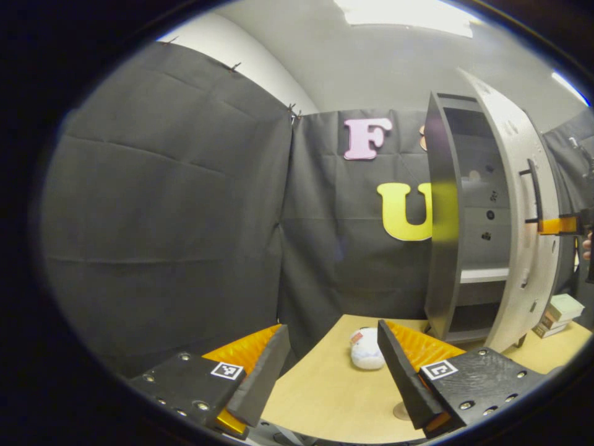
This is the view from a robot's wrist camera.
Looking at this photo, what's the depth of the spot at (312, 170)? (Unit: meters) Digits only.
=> 1.212
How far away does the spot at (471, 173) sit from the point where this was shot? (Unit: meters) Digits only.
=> 0.601
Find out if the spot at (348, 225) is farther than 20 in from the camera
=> yes
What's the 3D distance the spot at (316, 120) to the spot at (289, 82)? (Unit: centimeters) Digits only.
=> 163.5
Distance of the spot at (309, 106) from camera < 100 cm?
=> no
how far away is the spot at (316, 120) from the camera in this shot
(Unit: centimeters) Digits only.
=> 130.3
